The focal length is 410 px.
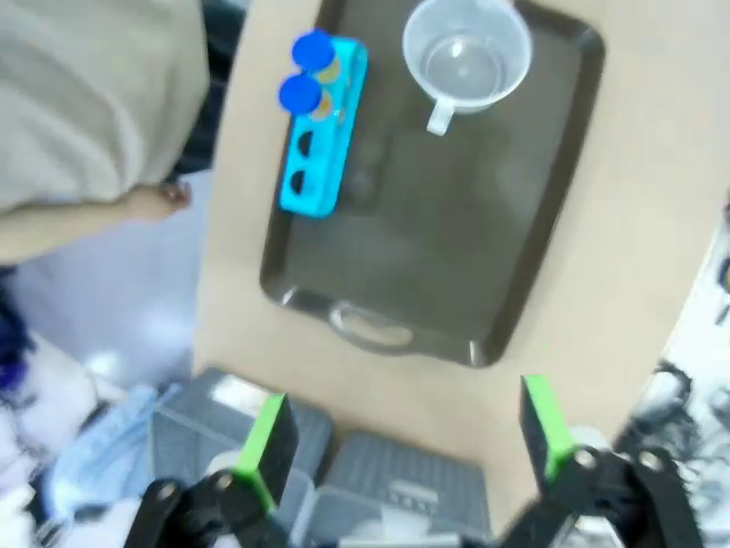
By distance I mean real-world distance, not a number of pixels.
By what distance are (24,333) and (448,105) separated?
2.95 m

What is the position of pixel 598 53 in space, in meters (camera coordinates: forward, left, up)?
(0.317, -0.223, 0.221)

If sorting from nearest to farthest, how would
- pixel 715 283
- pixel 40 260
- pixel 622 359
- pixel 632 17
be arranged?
pixel 632 17 < pixel 622 359 < pixel 715 283 < pixel 40 260

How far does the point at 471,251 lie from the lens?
430 mm

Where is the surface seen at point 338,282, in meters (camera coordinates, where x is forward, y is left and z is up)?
(0.470, 0.035, -0.002)

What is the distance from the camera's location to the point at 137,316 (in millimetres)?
1755

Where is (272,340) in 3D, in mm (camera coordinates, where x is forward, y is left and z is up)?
(519, 125, -77)

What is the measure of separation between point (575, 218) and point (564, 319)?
0.379ft

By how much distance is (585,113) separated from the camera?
1.112ft

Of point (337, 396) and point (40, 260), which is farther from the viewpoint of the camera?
point (40, 260)

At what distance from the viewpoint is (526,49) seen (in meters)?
0.26

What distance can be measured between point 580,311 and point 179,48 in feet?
1.88

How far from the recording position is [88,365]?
6.468ft

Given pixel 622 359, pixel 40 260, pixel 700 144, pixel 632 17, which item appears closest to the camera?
pixel 632 17

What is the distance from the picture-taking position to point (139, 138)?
1.402 ft

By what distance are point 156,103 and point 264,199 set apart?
185 millimetres

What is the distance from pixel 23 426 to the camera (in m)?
2.52

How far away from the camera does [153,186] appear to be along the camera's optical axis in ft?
1.89

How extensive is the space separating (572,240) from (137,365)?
2075 millimetres

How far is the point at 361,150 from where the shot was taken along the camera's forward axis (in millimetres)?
417

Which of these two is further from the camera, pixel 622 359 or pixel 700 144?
pixel 622 359

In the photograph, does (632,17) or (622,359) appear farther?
(622,359)

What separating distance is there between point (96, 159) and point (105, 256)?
1599 millimetres
